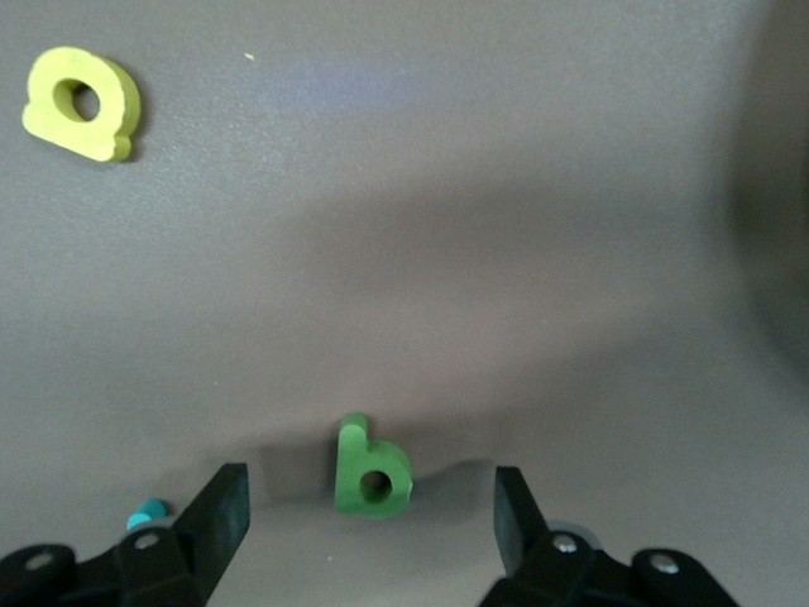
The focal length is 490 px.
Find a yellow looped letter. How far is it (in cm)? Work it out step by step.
Pixel: (52, 119)
Edges: (66, 147), (100, 59)
Size in pixels = √((100 - 66)² + (147 - 59)²) = 94 px
Physical size ≈ 2.5 cm
Distance from the camera = focal length · physical size / size in pixels = 490 · 2.5 / 94 = 13.0 cm
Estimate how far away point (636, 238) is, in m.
0.141
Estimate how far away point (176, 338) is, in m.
0.149
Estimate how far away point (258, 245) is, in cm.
14.2
